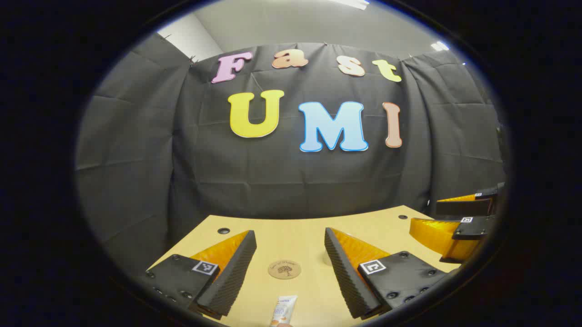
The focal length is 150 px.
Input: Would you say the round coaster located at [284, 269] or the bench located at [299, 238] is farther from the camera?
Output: the bench
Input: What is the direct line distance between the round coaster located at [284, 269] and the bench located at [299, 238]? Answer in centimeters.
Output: around 19.4 centimetres
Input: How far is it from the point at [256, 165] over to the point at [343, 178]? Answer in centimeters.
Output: around 52.4 centimetres
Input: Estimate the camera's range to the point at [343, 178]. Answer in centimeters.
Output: around 82.4 centimetres
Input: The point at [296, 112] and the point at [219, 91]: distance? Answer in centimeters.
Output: around 62.0 centimetres
